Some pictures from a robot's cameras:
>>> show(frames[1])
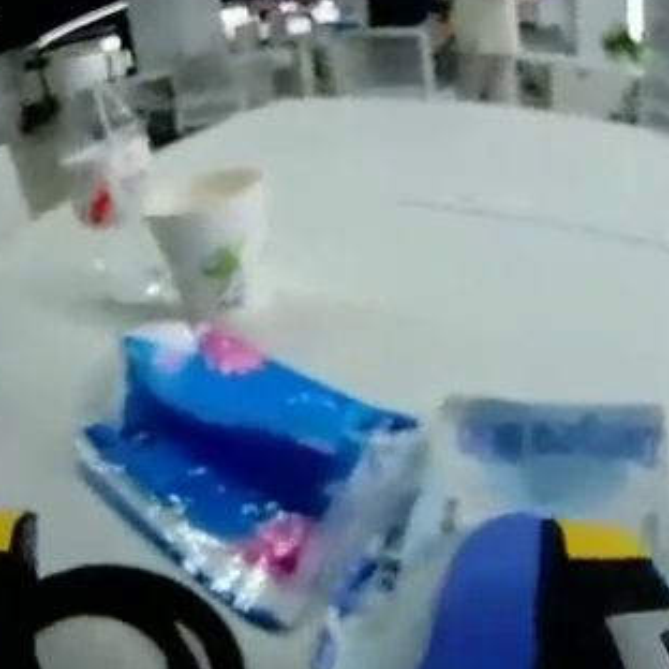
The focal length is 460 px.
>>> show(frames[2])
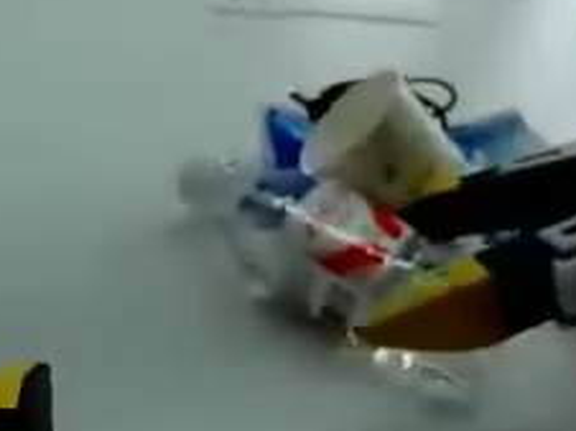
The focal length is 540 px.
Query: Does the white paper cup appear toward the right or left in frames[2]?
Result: right
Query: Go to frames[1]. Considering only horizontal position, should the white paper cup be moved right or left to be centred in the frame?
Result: right
